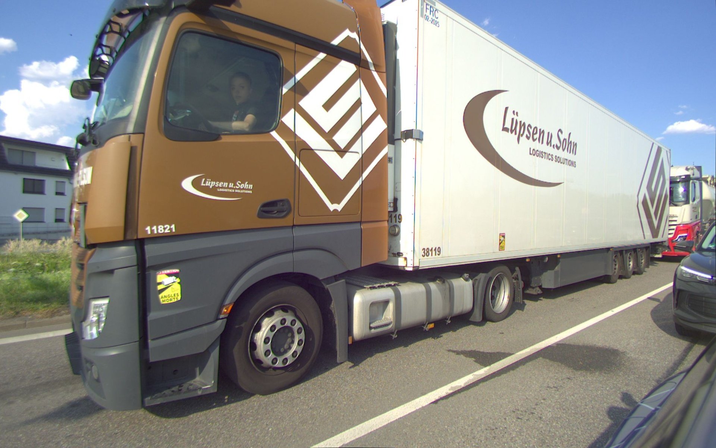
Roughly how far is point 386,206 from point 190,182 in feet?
6.45

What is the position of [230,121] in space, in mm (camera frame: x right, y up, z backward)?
(-1010, 777, -3040)

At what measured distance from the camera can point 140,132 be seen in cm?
250

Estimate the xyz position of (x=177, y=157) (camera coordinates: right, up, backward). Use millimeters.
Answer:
(-1252, 428, -2636)

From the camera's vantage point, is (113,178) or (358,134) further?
(358,134)

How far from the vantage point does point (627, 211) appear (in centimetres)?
933

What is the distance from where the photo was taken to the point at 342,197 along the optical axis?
356 centimetres

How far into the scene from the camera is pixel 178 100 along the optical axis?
105 inches

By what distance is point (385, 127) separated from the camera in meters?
3.90

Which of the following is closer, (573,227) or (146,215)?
(146,215)

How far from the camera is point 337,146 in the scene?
3504mm

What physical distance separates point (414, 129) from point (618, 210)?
7.39 metres

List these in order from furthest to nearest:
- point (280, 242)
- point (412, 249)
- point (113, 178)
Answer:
point (412, 249) → point (280, 242) → point (113, 178)

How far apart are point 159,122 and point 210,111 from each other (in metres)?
0.35

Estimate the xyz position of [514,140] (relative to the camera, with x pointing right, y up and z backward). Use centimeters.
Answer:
(241, 114, -552)

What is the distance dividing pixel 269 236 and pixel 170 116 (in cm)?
111

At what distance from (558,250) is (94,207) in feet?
22.7

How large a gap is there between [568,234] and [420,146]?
4.43 metres

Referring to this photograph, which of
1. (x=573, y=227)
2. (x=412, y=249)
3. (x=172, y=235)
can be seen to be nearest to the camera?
(x=172, y=235)

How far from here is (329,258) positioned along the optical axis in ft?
11.2

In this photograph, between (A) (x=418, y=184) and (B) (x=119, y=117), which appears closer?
(B) (x=119, y=117)

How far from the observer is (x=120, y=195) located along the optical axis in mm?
2437

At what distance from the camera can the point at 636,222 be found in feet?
32.3
